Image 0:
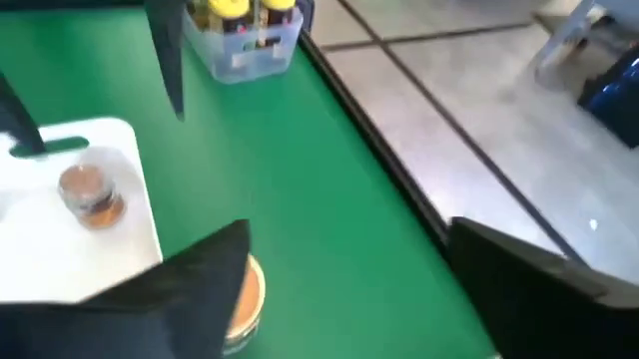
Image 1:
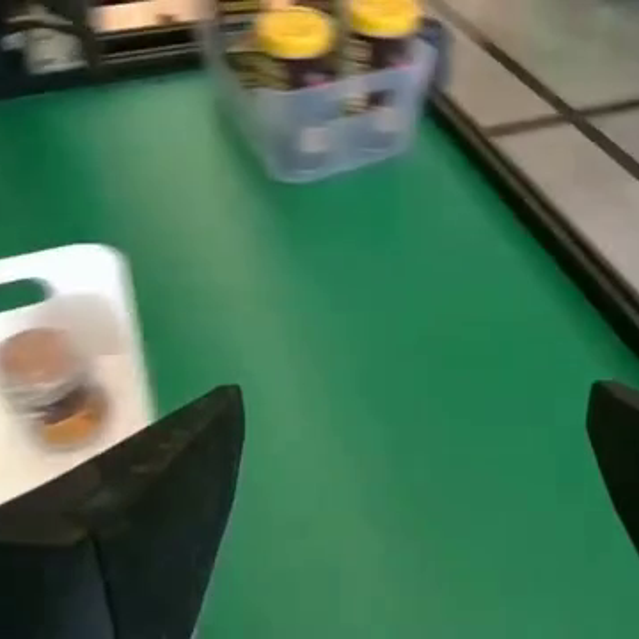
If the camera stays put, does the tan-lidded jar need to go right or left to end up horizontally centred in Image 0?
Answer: right
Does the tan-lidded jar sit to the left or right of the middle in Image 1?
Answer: left
